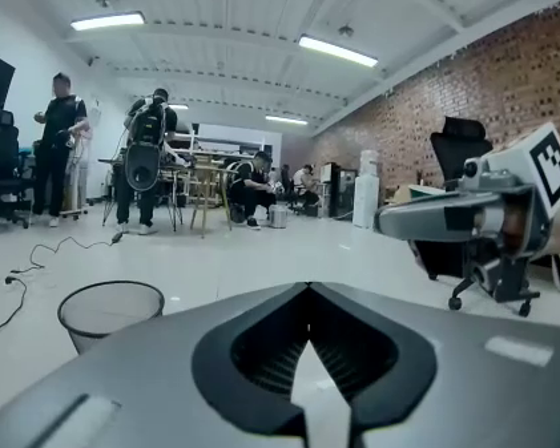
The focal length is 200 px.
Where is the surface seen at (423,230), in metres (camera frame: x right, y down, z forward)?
(0.111, 0.009, 0.134)

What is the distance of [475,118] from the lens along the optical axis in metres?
1.387

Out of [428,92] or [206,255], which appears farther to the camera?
[428,92]

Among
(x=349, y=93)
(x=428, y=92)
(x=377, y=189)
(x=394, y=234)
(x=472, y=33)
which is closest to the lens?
(x=394, y=234)

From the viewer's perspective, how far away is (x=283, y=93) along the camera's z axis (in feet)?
12.850

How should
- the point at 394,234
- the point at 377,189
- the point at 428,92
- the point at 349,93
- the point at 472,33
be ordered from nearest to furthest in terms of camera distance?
the point at 394,234, the point at 472,33, the point at 428,92, the point at 377,189, the point at 349,93

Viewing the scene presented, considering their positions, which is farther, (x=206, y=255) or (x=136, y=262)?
(x=206, y=255)

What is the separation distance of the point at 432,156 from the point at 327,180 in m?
2.333

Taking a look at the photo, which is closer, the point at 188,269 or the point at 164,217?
the point at 188,269

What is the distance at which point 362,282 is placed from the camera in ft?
3.755

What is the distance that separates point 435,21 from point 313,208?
3.919 meters

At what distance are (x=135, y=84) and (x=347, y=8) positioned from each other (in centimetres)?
485.3

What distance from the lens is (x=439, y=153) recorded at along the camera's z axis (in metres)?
0.988

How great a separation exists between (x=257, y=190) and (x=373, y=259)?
69.80 inches

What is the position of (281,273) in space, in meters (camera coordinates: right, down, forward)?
(0.005, 0.316, 1.300)

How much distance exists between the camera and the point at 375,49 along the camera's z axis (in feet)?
7.136

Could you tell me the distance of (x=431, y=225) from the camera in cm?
13.0

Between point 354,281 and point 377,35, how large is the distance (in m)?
3.215

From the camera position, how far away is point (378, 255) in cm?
165.7

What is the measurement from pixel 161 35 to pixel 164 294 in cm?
342.8

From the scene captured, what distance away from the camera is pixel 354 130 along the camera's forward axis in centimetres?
383.1

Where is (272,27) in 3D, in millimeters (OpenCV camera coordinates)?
(-225, -2790, 2081)

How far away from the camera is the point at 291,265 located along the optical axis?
145.2cm
